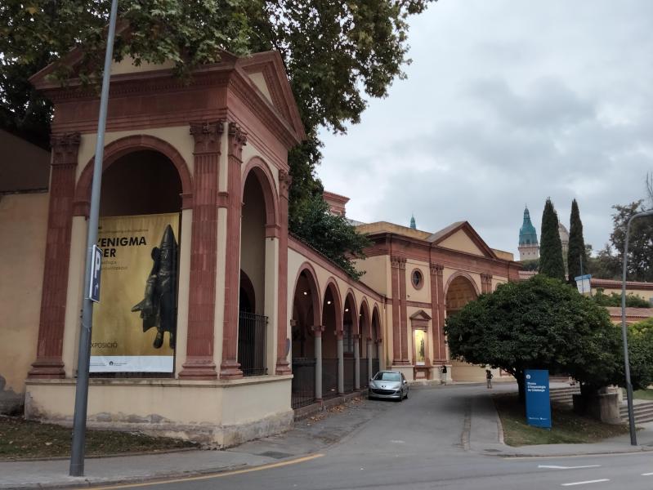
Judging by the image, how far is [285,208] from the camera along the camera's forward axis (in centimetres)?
1722

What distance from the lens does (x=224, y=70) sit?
13.4 meters

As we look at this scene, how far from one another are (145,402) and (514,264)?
42.7m

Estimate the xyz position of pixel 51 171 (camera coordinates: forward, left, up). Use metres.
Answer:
(14.50, 6.89, 1.85)

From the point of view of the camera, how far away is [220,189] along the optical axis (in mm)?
13492

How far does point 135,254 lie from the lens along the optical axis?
13961mm

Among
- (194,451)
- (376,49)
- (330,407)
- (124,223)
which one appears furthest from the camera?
(330,407)

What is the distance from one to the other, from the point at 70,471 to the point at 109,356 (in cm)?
521

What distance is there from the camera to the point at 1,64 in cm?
1725

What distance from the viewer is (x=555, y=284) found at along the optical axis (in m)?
23.9

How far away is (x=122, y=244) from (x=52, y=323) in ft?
7.98

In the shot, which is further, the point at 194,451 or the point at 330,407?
the point at 330,407

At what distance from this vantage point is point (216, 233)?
1323 cm

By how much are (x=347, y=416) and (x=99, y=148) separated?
576 inches

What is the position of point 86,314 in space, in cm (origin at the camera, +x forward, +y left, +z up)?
(905, 375, -108)

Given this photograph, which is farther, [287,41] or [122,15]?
[287,41]

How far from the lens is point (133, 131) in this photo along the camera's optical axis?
14250 millimetres

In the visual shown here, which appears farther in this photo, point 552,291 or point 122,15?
point 552,291

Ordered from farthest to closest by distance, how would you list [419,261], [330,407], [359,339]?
[419,261]
[359,339]
[330,407]

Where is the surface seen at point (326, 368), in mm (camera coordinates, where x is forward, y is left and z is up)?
(26172, 0, -5591)

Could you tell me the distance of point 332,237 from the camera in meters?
33.0

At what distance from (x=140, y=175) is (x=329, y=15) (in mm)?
7259

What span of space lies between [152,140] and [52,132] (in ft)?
8.92
